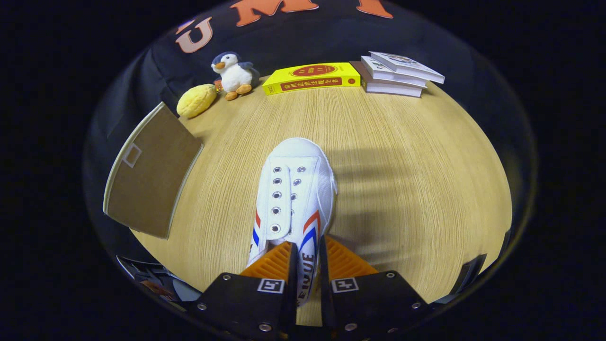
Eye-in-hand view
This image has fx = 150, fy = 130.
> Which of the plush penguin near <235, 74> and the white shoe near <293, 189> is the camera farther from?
The plush penguin.
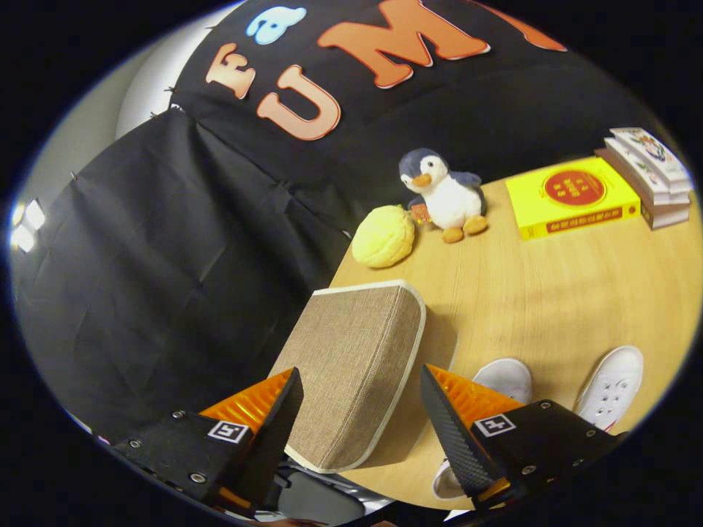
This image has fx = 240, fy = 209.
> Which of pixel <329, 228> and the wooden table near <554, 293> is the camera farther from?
Pixel <329, 228>.
